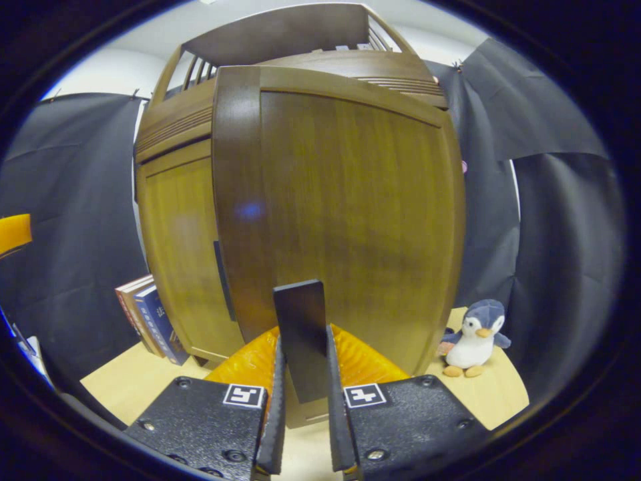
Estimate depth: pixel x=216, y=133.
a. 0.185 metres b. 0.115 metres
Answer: b.
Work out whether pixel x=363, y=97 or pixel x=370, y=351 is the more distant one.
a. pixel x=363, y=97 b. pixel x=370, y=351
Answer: a.
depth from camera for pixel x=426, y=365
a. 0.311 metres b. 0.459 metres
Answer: a.
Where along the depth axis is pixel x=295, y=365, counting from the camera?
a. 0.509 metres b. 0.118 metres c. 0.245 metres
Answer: b.
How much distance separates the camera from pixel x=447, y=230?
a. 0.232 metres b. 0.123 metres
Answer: a.
